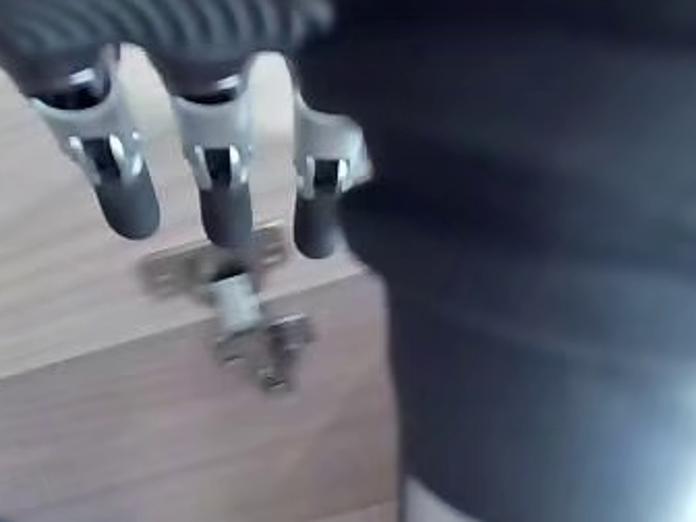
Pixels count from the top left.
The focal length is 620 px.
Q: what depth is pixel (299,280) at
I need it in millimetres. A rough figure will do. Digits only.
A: 216
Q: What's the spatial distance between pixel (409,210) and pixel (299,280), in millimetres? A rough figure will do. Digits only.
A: 161
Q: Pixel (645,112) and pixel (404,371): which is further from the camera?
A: pixel (404,371)
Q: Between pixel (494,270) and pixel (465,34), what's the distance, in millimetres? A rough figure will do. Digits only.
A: 18
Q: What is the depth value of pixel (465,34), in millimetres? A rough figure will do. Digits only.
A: 47
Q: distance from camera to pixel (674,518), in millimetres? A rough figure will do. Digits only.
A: 64
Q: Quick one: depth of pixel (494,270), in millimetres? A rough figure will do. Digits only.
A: 53
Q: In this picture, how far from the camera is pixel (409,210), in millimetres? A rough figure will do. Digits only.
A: 57
